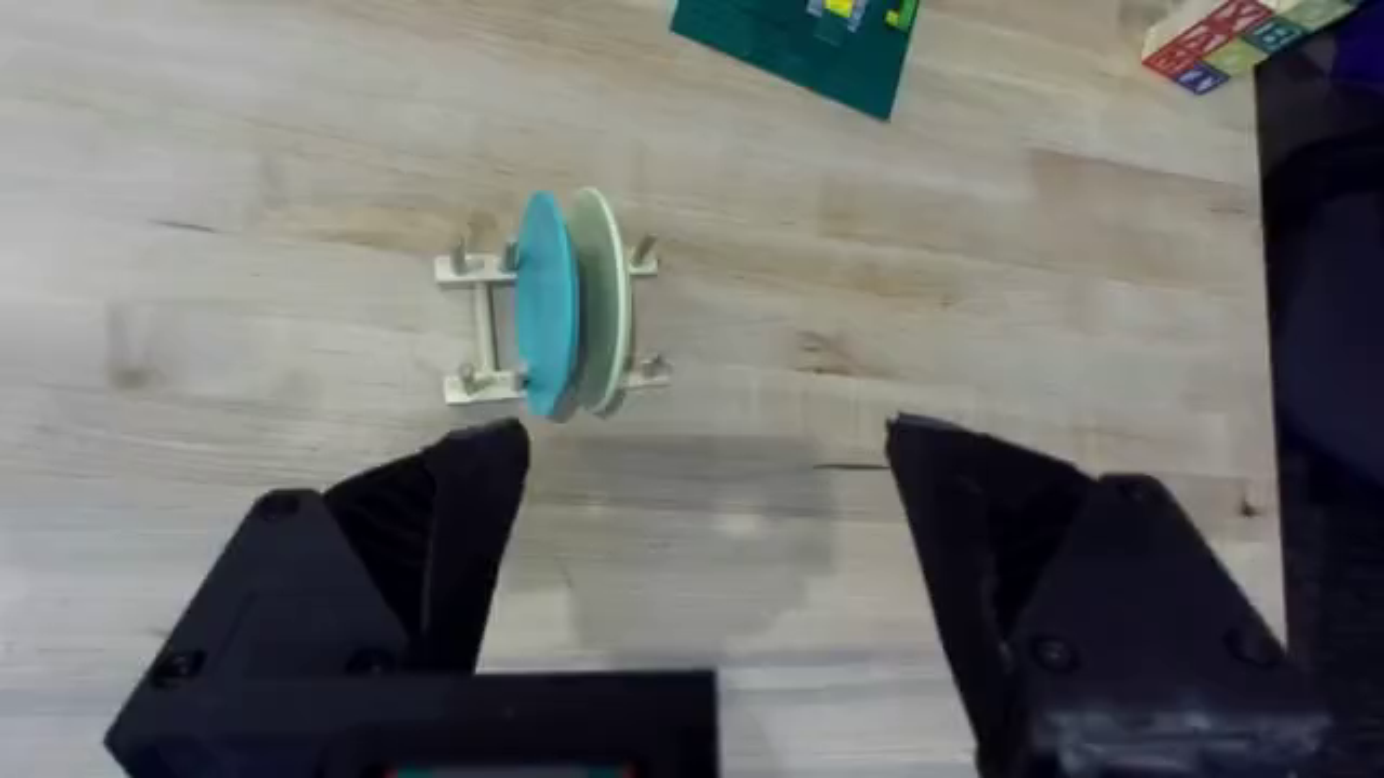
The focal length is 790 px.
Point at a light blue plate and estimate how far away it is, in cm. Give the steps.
Pixel: (546, 277)
Edge pixels: (547, 193), (547, 416)
Size in the image = 416 - 193 = 223 px
Real size ≈ 10.7 cm
Depth = focal length × real size / size in the image = 790 × 10.7 / 223 = 37.9 cm
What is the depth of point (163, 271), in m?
0.419
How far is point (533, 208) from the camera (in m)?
0.404
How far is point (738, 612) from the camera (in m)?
0.469
